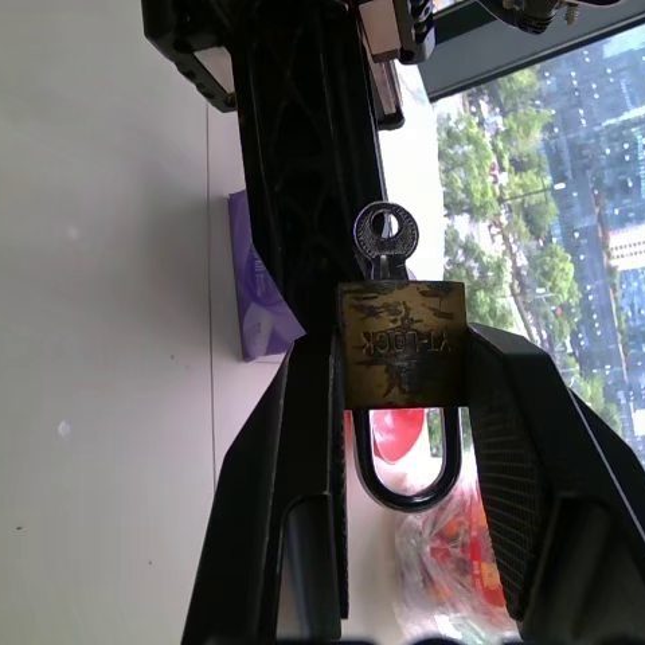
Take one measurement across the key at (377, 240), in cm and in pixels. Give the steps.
Real size ≈ 1.3 cm
Endpoints: (355, 240), (418, 240)
Size in the image = 418 - 355 = 63 px
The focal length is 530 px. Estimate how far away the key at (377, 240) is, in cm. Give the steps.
Distance from the camera = focal length × real size / size in the image = 530 × 1.3 / 63 = 10.9 cm
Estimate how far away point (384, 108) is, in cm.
14.3
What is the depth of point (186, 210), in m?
0.319
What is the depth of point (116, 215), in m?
0.271
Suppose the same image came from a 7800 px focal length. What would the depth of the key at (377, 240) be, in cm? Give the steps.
Distance from the camera = focal length × real size / size in the image = 7800 × 1.3 / 63 = 161.0 cm
